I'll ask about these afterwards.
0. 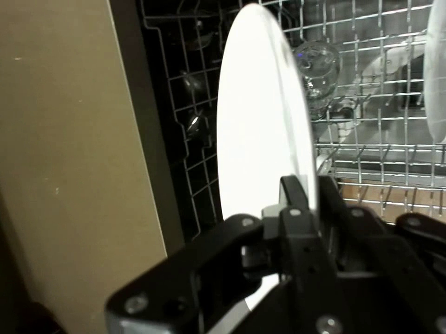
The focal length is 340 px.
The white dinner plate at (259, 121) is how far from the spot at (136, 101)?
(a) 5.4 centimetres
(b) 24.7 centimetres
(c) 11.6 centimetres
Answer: b
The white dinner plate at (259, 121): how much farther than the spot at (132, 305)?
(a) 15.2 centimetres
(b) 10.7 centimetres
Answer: a
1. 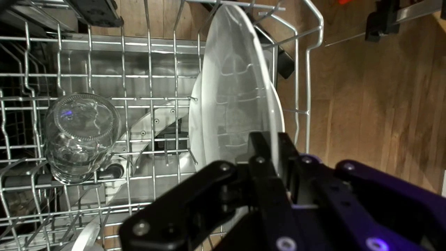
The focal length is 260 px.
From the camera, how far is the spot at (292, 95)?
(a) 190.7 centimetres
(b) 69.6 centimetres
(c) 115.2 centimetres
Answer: c
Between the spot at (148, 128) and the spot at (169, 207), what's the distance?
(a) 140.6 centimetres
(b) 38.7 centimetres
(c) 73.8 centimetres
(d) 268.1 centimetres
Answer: b
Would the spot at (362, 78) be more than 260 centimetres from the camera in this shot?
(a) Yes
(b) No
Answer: b
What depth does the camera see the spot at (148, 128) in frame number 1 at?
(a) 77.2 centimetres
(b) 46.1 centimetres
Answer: b
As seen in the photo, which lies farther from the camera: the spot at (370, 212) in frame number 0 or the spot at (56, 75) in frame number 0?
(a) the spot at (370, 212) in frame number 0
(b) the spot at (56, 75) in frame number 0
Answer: b
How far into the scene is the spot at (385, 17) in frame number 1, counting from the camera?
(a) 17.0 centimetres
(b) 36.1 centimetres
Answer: b
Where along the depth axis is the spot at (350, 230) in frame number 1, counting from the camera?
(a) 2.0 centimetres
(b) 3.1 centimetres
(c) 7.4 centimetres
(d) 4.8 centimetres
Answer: c
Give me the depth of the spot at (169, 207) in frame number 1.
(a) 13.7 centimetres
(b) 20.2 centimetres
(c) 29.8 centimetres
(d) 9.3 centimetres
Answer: d
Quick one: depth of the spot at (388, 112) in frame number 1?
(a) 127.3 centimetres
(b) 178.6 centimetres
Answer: a
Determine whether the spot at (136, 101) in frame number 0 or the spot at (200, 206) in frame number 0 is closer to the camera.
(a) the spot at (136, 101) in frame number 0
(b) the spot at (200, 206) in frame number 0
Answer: a
